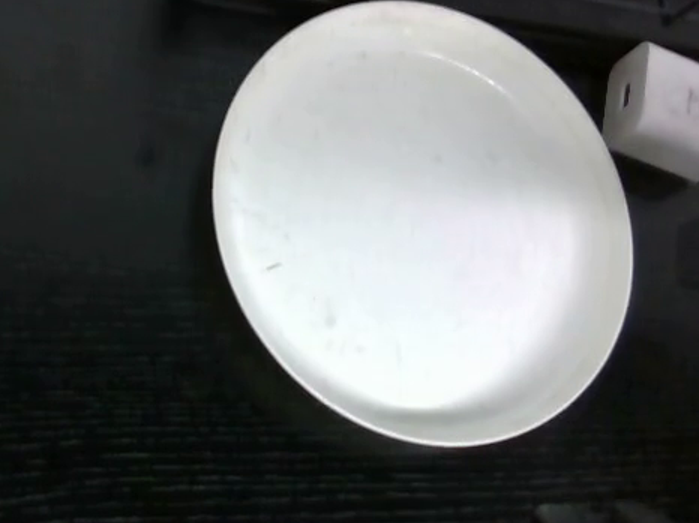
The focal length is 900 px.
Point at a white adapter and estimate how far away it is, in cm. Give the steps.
Position in the image: (672, 104)
Endpoints: (653, 165), (694, 61)
Size in the image = √((694 − 653)² + (165 − 61)²) = 112 px
True size ≈ 5.1 cm
Depth = focal length × true size / size in the image = 900 × 5.1 / 112 = 41.0 cm
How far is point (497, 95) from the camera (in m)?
0.43
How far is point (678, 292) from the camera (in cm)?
44.1
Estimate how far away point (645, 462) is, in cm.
41.2
